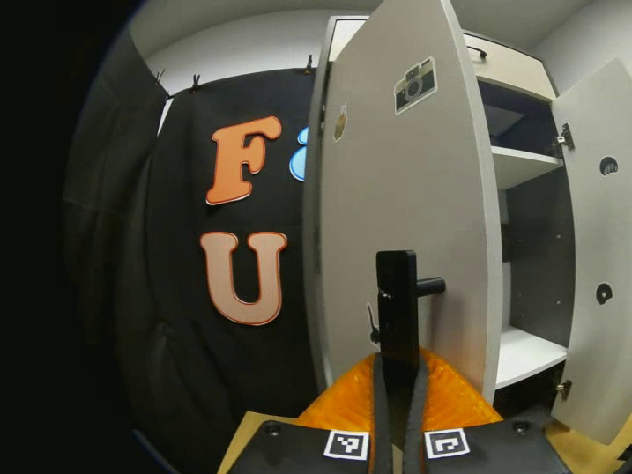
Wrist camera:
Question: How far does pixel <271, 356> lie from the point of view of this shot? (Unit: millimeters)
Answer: 742 millimeters

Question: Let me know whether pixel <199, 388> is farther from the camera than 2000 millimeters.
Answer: no

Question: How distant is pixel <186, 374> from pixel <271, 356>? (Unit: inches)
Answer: 16.0 inches

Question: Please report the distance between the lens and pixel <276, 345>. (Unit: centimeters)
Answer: 73.6 centimeters

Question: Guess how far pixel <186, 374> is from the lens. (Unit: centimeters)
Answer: 82.5 centimeters

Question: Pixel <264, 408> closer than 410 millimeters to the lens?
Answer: no

